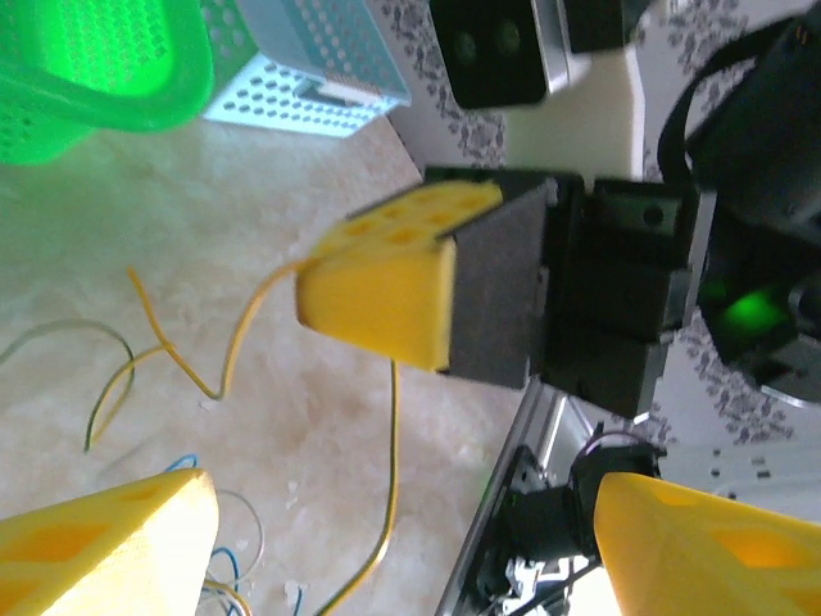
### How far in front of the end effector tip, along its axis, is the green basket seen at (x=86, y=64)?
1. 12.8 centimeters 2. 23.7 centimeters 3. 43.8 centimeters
2.

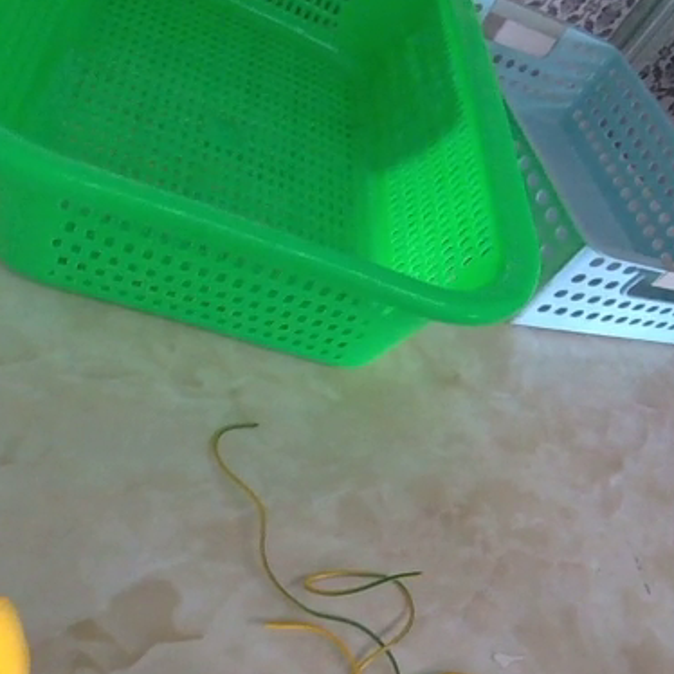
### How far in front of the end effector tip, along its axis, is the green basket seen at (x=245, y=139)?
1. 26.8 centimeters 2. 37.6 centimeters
2.

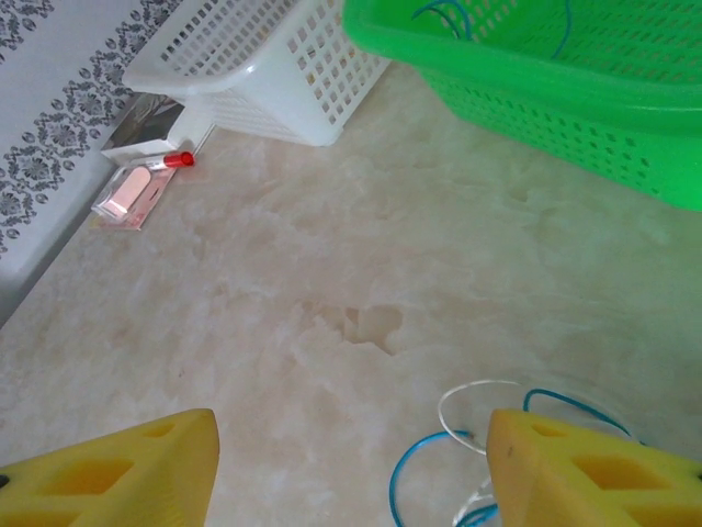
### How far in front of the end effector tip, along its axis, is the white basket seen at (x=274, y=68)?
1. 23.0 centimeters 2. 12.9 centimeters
1.

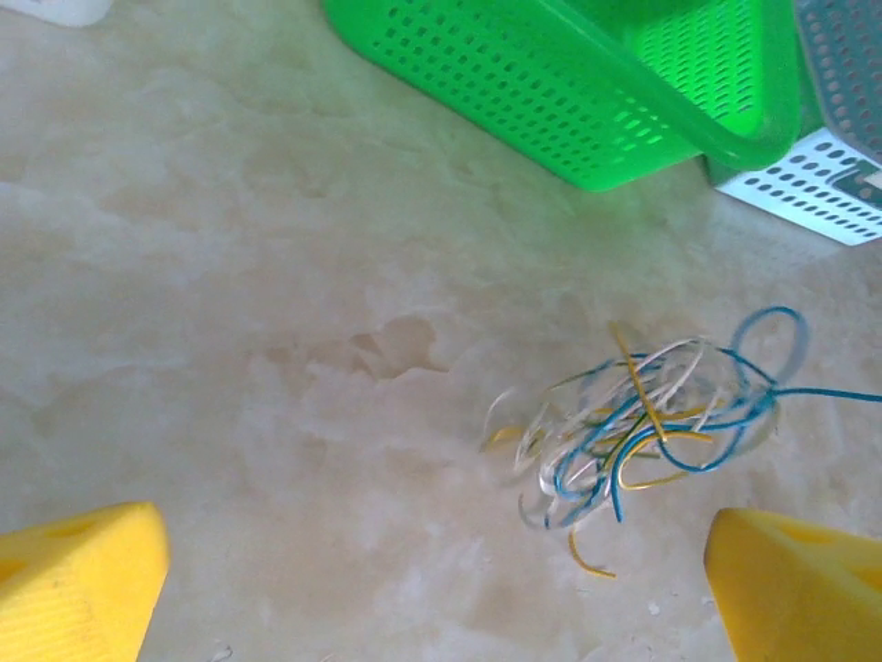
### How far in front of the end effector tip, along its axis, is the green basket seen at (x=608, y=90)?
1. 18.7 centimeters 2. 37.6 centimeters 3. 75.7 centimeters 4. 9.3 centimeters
1.

